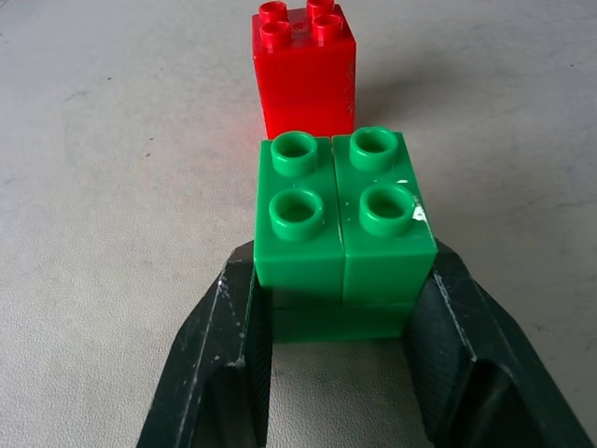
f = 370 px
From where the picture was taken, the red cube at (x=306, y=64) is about eleven centimetres away.
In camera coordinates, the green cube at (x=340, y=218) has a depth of seven centimetres.
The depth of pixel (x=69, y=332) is ten centimetres.
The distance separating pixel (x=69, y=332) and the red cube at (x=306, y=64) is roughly ten centimetres.
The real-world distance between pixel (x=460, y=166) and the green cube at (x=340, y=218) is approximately seven centimetres.
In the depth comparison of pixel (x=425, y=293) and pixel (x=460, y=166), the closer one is pixel (x=425, y=293).
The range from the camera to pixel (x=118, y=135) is fifteen centimetres.
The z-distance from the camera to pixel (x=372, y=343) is nine centimetres.
